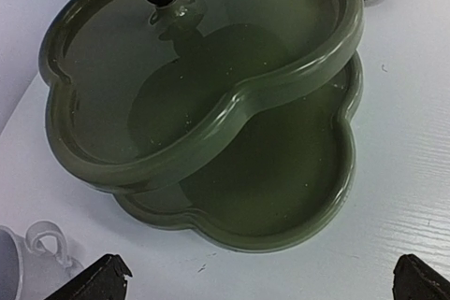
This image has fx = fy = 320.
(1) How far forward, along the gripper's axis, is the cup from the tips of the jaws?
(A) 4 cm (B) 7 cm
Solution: A
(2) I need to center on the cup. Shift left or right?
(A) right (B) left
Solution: B
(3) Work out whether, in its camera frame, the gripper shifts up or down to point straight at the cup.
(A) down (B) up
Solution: A
